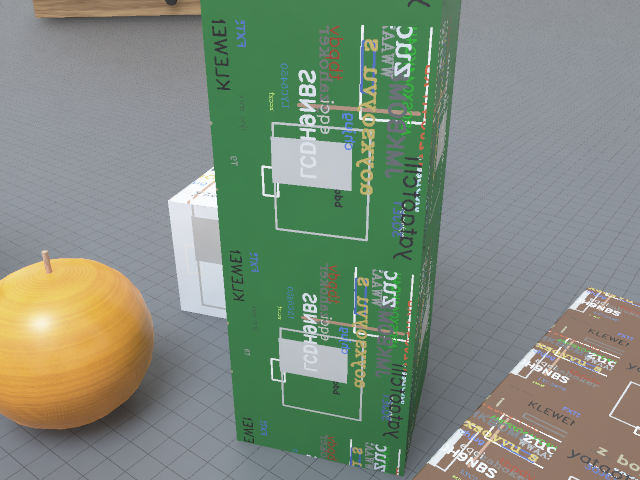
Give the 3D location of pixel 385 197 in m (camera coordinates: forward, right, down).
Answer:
(0.208, 0.022, -0.014)

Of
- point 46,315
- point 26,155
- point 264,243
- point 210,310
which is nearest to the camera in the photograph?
point 264,243

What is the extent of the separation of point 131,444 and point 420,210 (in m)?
0.17

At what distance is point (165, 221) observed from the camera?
48.7 centimetres

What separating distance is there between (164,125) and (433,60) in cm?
57.9

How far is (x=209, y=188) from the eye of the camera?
356mm

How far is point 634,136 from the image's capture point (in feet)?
2.22

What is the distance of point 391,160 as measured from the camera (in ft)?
0.66

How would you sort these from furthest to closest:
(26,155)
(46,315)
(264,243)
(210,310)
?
(26,155), (210,310), (46,315), (264,243)

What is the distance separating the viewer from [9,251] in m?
0.44

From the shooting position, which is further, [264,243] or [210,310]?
[210,310]

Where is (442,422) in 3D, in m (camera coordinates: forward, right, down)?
(0.291, 0.057, 0.085)

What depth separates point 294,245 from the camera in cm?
22.6

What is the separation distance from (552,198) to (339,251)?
14.17 inches

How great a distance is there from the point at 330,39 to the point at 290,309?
102 mm

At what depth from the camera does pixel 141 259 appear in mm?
433

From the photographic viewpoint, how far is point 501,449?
0.650 feet

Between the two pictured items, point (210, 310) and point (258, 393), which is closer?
point (258, 393)

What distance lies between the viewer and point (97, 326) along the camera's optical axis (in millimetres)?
259

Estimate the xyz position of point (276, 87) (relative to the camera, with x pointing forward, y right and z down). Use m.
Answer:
(0.202, -0.014, -0.049)

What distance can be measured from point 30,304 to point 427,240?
0.16m

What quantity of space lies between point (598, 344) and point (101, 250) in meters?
0.33

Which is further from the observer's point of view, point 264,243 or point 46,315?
point 46,315
